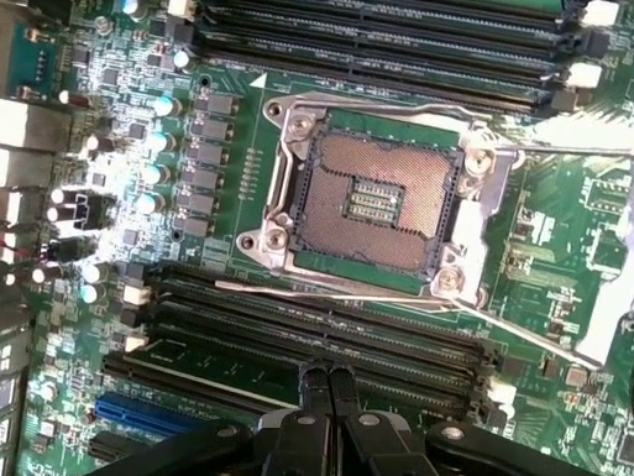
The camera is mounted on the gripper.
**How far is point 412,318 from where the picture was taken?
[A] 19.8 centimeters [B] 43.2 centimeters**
[A] 19.8 centimeters

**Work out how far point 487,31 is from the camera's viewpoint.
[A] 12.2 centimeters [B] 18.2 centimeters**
[B] 18.2 centimeters

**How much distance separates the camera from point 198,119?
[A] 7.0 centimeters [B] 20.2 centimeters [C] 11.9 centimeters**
[B] 20.2 centimeters

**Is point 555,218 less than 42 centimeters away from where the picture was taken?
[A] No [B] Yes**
[B] Yes

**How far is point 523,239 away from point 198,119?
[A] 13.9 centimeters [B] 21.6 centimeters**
[A] 13.9 centimeters

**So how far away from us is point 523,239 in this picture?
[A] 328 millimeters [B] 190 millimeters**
[B] 190 millimeters

